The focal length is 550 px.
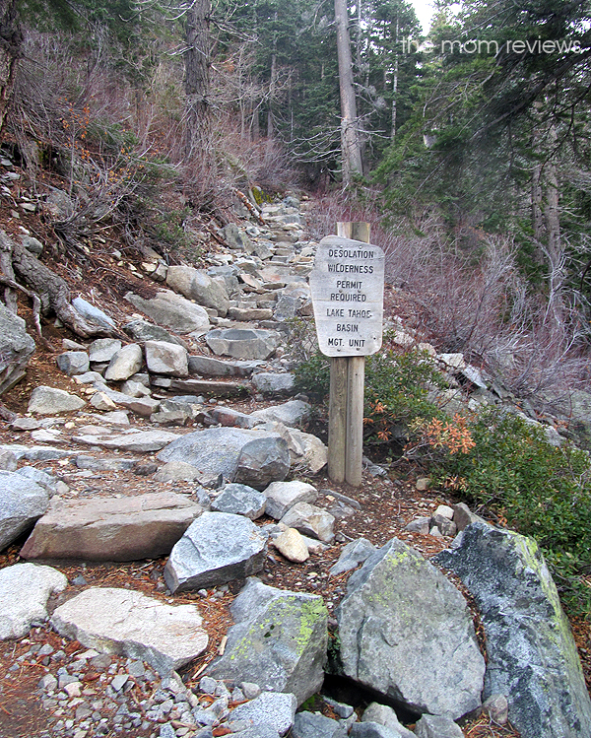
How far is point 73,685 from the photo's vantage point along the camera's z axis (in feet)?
6.66

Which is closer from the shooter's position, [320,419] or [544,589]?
[544,589]

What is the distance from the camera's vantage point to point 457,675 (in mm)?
2510

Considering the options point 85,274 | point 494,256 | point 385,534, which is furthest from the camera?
point 494,256

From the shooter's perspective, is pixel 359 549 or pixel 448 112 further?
pixel 448 112

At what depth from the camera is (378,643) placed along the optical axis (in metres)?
2.52

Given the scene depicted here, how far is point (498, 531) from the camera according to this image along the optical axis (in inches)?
118

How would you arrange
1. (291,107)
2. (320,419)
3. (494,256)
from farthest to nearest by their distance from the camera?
(291,107) → (494,256) → (320,419)

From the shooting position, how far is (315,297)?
12.7ft

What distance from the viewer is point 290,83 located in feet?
94.3

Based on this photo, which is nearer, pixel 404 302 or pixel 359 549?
pixel 359 549

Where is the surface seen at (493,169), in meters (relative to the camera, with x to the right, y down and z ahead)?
(3.36, -3.37, 9.27)

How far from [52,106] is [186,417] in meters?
5.71

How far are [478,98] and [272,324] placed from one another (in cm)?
469

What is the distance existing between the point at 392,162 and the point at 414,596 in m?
10.2

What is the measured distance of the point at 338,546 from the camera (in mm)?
3365

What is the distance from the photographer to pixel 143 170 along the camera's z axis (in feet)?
28.3

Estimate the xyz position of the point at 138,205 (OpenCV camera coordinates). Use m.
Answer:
(-2.45, -2.55, 8.54)

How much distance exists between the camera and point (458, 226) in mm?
13625

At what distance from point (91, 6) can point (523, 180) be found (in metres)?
7.44

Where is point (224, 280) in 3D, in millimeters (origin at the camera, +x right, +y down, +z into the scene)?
(-1195, -1483, 9148)

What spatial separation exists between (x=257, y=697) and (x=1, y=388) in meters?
3.60

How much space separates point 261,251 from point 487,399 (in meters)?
6.73
